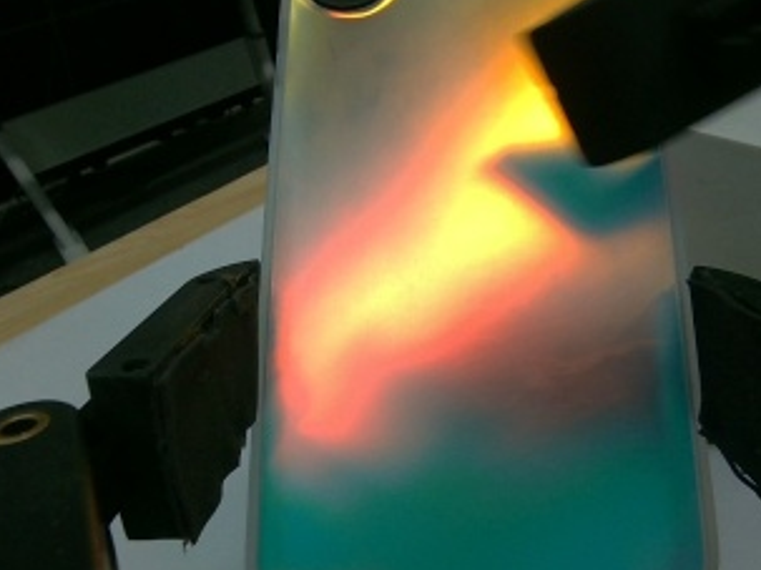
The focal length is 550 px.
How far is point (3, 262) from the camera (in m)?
1.619
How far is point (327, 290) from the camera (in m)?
0.086
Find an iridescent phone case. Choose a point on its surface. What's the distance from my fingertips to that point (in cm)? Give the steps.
Where the fingertips would meet: at (468, 315), depth ≈ 11.4 cm
Iridescent phone case: at (475, 443), depth ≈ 8.2 cm
Ahead = object depth - fingertip depth = 8.2 - 11.4 = -3.2 cm
Right of the fingertips ≈ -0.1 cm
Down from the fingertips ≈ 1.7 cm
Total distance = √(ahead² + right² + down²) = √((-3.2)² + (-0.1)² + 1.7²) = 3.6 cm
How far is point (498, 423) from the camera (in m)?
0.083
